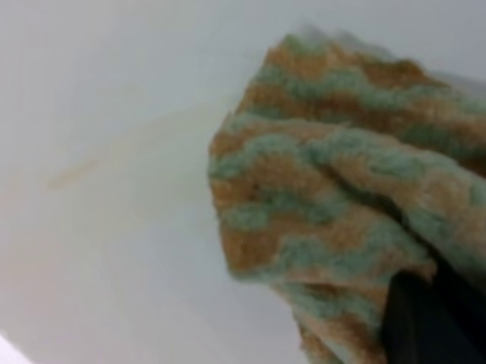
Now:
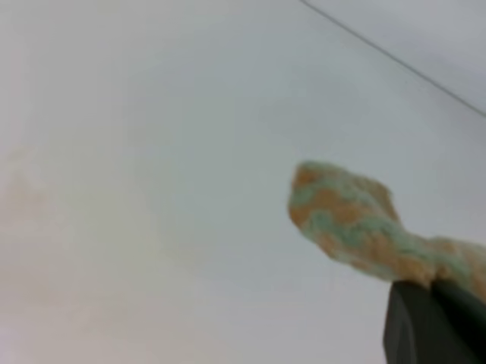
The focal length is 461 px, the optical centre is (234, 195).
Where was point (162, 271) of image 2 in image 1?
out of view
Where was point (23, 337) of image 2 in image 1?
out of view
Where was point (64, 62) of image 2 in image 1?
out of view
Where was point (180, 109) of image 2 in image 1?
out of view
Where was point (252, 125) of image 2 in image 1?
out of view
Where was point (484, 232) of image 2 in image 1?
out of view
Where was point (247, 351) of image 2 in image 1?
out of view
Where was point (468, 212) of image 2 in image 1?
out of view
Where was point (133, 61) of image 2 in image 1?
out of view
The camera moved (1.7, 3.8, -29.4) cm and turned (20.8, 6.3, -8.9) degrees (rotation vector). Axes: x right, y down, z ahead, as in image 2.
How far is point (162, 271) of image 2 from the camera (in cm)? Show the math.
In image 1: out of view, so can't triangulate
Depth ≈ 37.0 cm
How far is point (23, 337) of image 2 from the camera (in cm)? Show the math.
In image 1: out of view, so can't triangulate
Depth ≈ 35.7 cm
